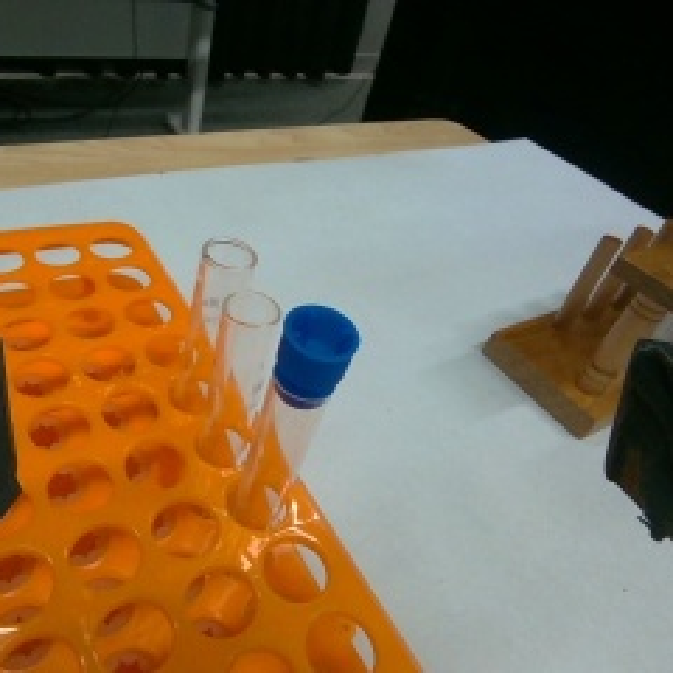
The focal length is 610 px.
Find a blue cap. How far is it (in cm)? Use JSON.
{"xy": [321, 335], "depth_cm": 13.2}
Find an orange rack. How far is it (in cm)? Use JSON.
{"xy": [121, 581], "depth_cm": 15.6}
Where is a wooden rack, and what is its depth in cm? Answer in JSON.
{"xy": [565, 351], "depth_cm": 31.7}
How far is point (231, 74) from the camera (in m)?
2.32
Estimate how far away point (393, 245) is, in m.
0.40
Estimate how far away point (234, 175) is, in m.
0.43
